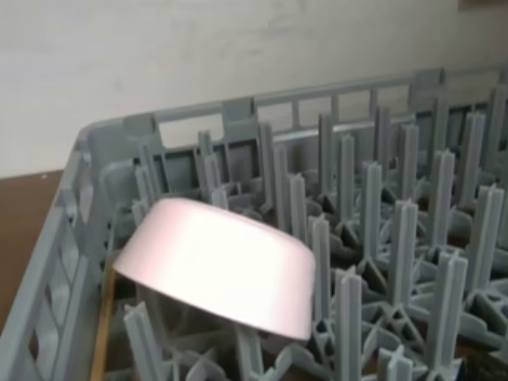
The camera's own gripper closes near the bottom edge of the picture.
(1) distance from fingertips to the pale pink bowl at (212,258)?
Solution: 14.1 cm
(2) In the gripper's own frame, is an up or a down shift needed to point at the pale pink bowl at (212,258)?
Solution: down
